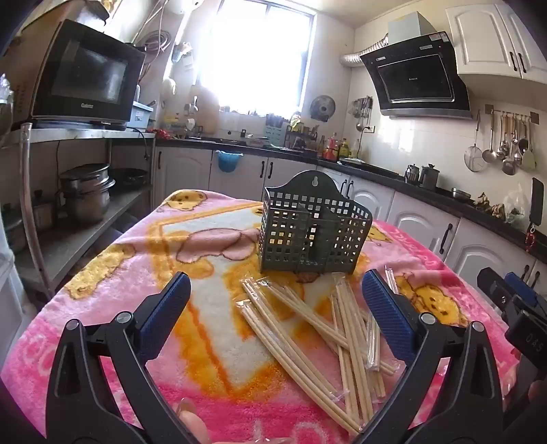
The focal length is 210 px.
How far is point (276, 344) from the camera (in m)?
0.19
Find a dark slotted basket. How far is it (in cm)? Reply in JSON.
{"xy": [312, 229], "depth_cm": 32.4}
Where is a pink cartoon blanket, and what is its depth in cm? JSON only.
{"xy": [213, 361], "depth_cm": 15.9}
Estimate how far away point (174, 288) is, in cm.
8.9
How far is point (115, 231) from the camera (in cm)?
81.4
